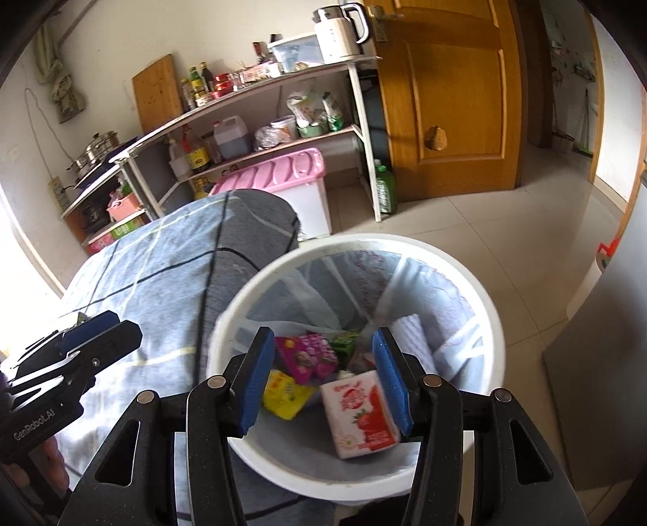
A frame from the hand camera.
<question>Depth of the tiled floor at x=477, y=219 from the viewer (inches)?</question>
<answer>Approximately 39.3 inches.</answer>
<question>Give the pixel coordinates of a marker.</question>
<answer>Not in this picture.</answer>
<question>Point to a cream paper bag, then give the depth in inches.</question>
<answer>Not in frame.</answer>
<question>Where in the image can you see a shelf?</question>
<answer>x=284, y=77</answer>
